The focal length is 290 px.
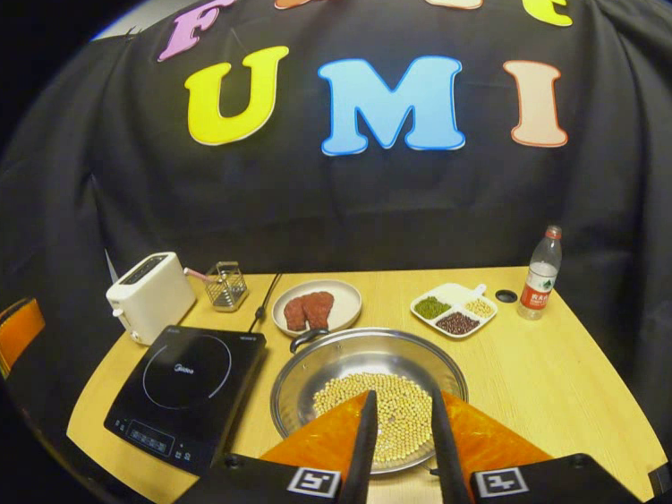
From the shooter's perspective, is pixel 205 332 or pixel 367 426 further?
pixel 205 332

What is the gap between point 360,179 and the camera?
717 millimetres

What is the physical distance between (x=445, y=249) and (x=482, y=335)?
32.9 centimetres

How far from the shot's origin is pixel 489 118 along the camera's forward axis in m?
0.584

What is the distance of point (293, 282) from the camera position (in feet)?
2.676

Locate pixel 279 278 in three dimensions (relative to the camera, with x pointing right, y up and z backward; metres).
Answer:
(-0.169, -0.086, -0.840)

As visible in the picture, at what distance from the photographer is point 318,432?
9.4cm

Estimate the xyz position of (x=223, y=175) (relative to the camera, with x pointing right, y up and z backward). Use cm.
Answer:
(-33.6, 25.1, -76.5)

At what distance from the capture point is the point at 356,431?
3.69 inches

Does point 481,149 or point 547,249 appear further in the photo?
point 481,149

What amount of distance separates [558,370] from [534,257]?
10.27 inches

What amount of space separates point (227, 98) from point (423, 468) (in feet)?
3.274

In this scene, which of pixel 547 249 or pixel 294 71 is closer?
pixel 547 249

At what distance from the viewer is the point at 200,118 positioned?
69.4cm

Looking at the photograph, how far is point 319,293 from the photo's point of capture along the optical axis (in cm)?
69.3

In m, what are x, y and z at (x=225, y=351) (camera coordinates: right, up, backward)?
(-0.215, -0.198, -0.480)

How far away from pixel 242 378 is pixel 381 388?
0.233 m

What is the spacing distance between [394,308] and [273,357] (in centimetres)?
29.7

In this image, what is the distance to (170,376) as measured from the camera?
41.8cm

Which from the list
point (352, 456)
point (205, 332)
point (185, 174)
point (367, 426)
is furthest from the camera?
point (185, 174)

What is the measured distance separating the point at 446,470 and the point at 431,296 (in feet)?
1.957

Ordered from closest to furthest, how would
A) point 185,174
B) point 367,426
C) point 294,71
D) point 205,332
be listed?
point 367,426
point 205,332
point 294,71
point 185,174

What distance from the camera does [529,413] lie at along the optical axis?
294 mm
